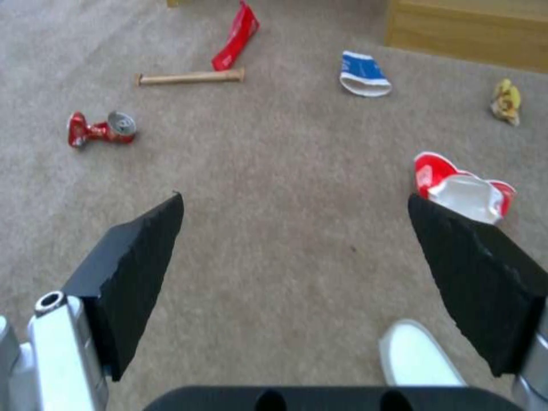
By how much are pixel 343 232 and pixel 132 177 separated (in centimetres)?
39.1

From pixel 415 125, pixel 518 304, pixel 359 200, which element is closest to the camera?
pixel 518 304

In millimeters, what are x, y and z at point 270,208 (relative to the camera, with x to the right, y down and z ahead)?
(-6, 5, 470)

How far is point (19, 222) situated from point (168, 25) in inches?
22.63

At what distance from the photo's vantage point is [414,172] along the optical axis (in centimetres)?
50.6

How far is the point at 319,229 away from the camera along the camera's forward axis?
44.7cm

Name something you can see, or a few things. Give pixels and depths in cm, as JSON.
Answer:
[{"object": "white slipper", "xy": [414, 357], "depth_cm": 32.2}]

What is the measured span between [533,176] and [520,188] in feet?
0.145

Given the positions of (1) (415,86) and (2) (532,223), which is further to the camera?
(1) (415,86)

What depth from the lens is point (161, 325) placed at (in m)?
0.372

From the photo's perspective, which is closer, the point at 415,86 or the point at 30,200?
the point at 30,200

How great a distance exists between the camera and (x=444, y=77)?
66.7 centimetres

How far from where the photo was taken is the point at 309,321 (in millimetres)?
372

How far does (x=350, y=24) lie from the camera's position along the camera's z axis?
81.5 cm

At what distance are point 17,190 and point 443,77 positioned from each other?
926 millimetres

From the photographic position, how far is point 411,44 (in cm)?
72.3

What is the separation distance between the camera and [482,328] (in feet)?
0.274

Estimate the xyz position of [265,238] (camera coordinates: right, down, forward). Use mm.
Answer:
(-14, 40, 439)
